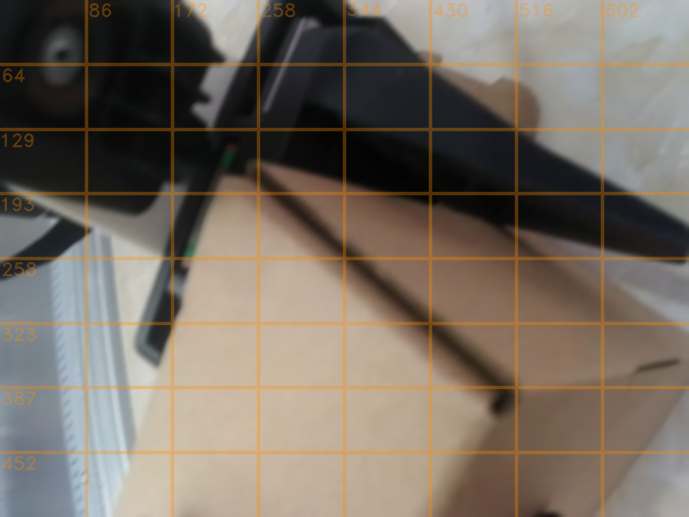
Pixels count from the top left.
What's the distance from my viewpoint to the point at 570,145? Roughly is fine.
6 inches
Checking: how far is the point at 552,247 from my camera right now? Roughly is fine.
6 inches
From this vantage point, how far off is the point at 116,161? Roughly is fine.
3 inches
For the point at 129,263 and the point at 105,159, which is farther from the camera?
the point at 129,263
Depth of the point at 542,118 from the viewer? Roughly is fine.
6 inches
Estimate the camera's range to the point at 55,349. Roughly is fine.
20 inches
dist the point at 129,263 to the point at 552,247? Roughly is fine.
13 inches
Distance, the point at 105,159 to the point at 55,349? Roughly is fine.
20 inches
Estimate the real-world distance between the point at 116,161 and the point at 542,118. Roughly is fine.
5 inches
